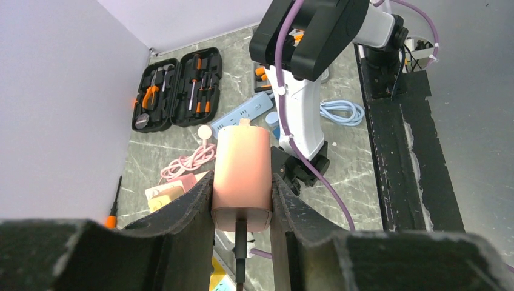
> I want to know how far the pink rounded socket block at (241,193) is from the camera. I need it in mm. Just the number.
111
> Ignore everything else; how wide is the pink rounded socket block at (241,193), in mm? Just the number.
26
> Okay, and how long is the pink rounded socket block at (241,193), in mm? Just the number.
44
